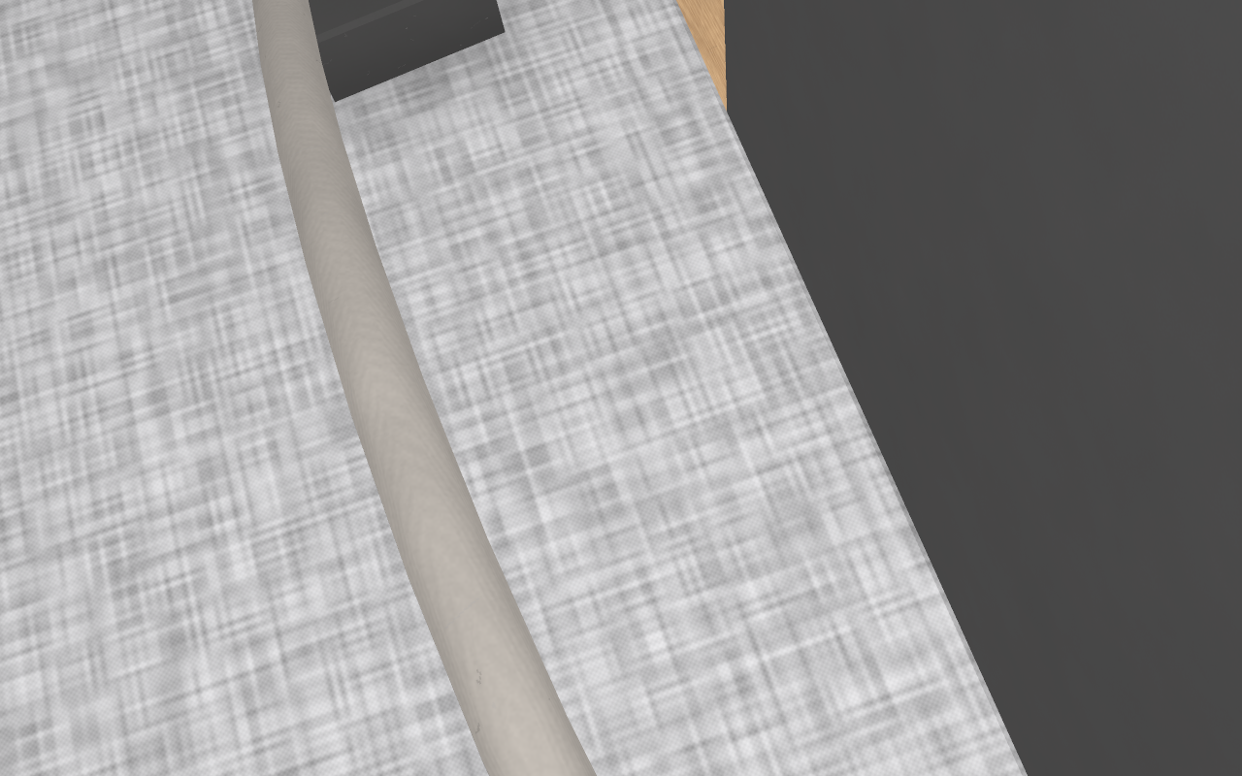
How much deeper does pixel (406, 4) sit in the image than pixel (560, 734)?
about 12.8 inches
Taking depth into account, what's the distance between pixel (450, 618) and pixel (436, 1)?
about 14.7 inches
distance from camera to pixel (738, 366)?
about 17.6 inches
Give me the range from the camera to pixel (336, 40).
about 18.9 inches
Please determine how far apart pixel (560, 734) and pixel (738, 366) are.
about 11.9 inches
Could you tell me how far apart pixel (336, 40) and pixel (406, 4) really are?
about 1.2 inches
